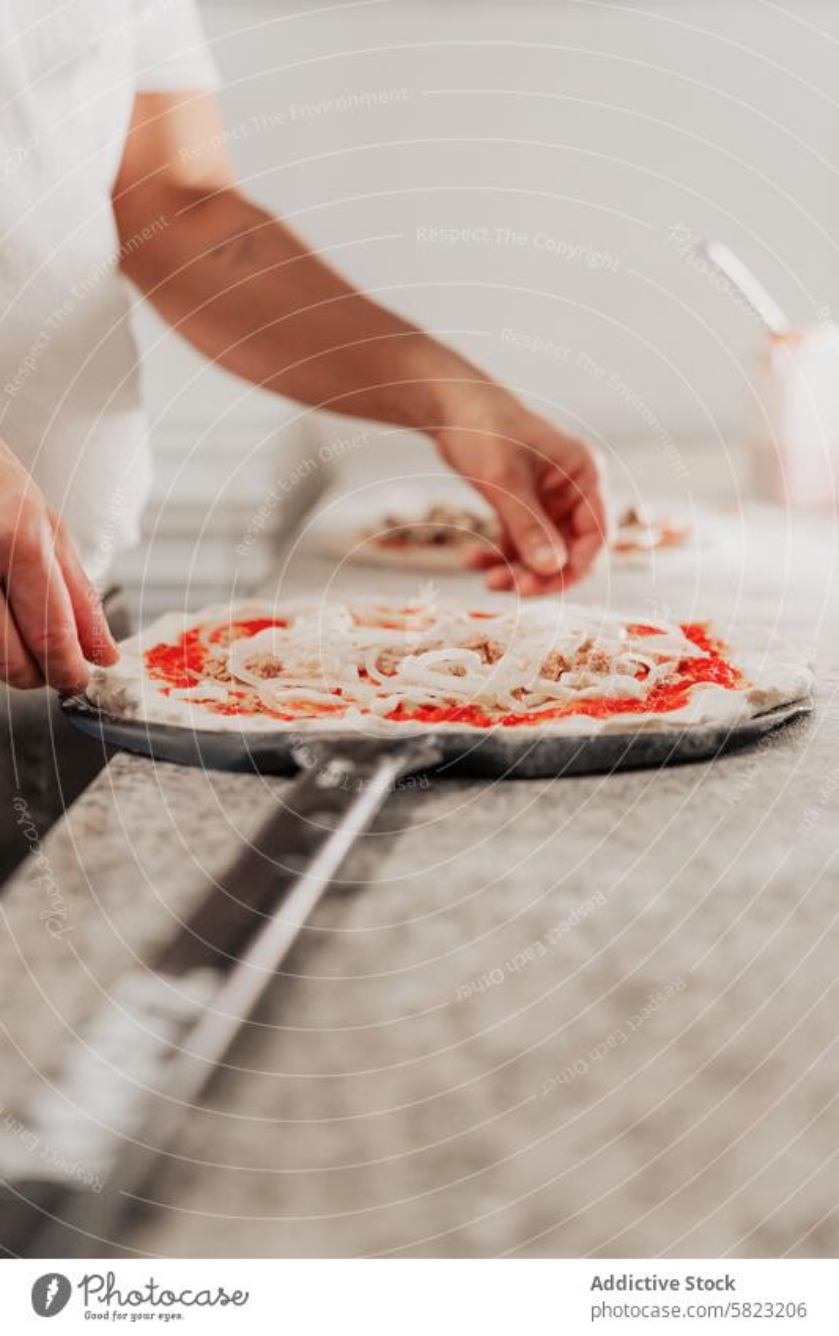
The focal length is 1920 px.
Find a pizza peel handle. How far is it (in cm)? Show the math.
Pixel: (213, 985)
Edges: (19, 1254), (378, 740)
Size in pixels = sqrt((378 - 19)^2 + (1254 - 740)^2) = 627 px
Physical size: about 20.4 cm
Depth = focal length * physical size / size in pixels = 1920 * 20.4 / 627 = 62.5 cm
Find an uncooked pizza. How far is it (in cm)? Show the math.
Pixel: (441, 668)
Edges: (95, 674), (806, 674)
Size in pixels = 806 - 95 = 711 px
Physical size: about 31.7 cm
Depth = focal length * physical size / size in pixels = 1920 * 31.7 / 711 = 85.6 cm
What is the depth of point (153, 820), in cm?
74.6
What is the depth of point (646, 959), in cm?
66.1
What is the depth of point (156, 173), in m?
1.069
